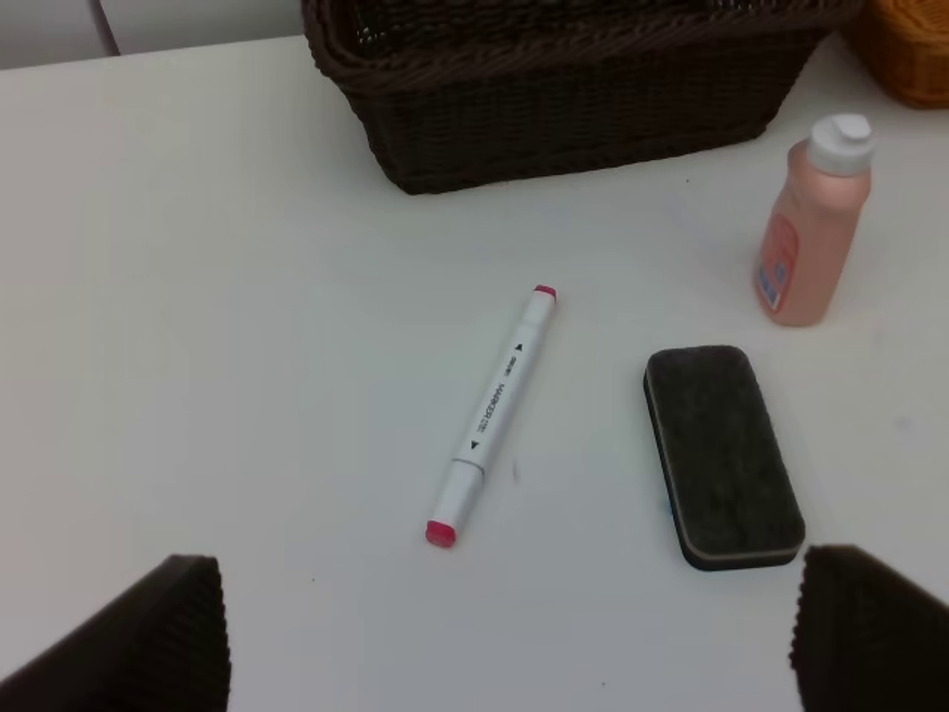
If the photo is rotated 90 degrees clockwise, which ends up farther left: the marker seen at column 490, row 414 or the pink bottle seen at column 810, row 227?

the marker

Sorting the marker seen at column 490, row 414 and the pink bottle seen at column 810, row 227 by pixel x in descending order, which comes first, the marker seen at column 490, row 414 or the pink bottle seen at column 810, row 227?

the pink bottle

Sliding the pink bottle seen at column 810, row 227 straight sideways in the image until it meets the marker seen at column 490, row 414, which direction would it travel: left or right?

left

